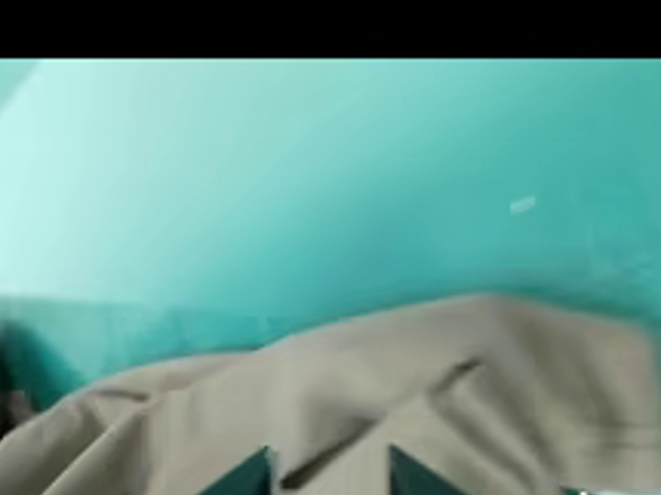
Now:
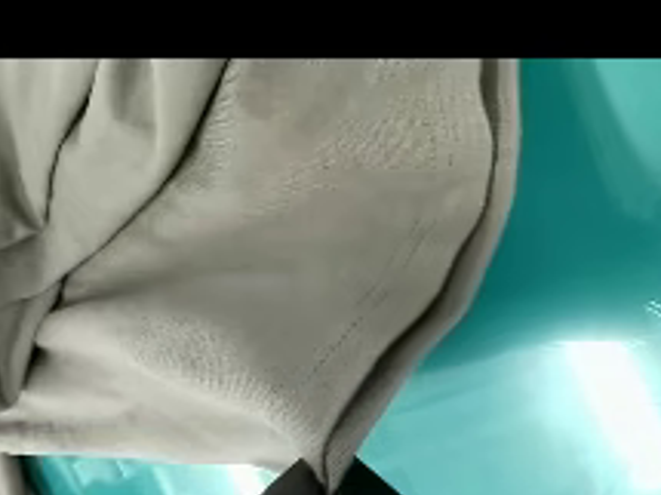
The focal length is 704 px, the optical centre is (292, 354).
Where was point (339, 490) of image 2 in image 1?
on the gripper
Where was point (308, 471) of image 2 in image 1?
on the gripper
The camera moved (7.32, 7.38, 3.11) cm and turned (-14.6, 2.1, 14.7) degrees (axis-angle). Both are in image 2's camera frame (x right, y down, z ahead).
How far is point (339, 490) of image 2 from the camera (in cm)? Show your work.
In image 1: it moves with the camera, so can't triangulate
Estimated depth ≈ 13.9 cm
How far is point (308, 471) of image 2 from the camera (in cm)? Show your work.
In image 1: it moves with the camera, so can't triangulate
Estimated depth ≈ 14.8 cm
